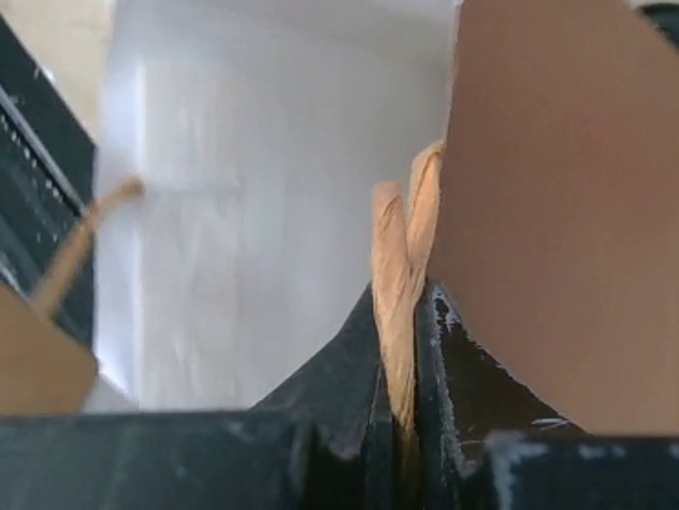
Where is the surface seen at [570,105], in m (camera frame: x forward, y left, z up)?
(0.211, -0.070, 0.046)

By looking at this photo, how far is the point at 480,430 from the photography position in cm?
7.4

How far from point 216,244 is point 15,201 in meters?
0.304

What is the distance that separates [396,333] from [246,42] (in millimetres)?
173

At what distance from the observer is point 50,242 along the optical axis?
510 mm

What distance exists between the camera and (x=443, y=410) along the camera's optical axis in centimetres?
8.1

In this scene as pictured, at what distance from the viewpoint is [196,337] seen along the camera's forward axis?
10.34 inches

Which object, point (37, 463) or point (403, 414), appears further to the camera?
point (403, 414)

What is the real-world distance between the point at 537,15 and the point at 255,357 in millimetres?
161

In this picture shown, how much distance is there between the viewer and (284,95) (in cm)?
27.0

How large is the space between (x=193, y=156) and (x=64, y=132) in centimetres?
28.4

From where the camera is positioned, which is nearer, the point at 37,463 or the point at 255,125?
the point at 37,463

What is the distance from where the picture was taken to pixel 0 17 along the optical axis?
1.662 ft

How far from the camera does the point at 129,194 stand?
0.242m

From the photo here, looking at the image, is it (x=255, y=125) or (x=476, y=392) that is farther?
(x=255, y=125)

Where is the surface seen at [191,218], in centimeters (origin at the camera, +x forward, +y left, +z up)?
(25.9, 5.1, 1.3)

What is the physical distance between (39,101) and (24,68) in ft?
0.082

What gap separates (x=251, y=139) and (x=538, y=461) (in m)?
0.246

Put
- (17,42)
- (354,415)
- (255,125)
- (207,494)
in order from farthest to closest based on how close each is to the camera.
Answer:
(17,42), (255,125), (354,415), (207,494)

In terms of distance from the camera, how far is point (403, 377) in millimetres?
95

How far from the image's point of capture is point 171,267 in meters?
0.255

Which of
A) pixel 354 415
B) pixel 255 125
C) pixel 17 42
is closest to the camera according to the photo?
pixel 354 415

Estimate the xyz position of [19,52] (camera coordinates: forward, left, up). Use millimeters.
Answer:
(505, 217, 139)
